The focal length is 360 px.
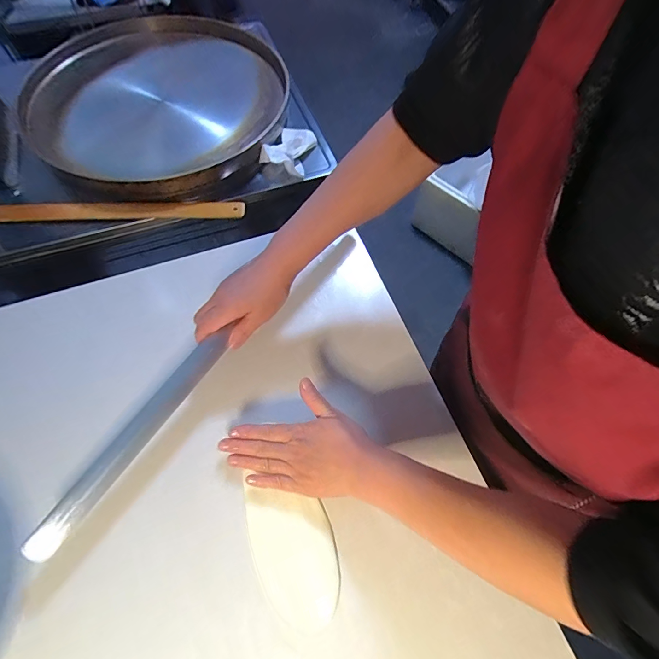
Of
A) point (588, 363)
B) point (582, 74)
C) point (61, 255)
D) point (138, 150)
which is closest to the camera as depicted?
point (588, 363)

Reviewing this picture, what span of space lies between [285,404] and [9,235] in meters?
0.665

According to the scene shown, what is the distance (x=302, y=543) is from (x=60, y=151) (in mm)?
858

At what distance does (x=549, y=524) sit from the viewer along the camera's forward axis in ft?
0.832

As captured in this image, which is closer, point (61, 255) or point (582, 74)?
point (582, 74)

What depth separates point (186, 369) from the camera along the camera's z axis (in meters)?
0.440

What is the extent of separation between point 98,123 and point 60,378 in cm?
57.0

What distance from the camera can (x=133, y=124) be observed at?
32.53 inches

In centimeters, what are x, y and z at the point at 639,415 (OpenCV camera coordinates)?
(13.5, 3.8, 15.5)

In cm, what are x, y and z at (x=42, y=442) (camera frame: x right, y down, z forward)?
(-43.7, 17.3, 55.0)

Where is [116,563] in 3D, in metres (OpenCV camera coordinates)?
(-0.241, 0.266, 0.403)

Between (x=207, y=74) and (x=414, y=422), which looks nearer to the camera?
(x=414, y=422)

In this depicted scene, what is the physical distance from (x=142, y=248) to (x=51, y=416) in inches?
15.10

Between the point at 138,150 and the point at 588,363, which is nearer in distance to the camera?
the point at 588,363

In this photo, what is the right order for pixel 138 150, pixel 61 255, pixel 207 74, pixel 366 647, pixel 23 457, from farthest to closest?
pixel 207 74
pixel 138 150
pixel 61 255
pixel 23 457
pixel 366 647

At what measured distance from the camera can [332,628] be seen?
1.225 feet

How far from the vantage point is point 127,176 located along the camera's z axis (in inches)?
33.51

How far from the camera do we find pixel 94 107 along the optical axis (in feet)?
2.726

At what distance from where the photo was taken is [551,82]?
0.663 feet

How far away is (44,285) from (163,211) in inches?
11.93

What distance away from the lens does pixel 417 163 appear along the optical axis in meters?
0.408

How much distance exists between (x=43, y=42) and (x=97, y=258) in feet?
4.184

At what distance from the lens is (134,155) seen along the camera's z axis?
0.838 meters
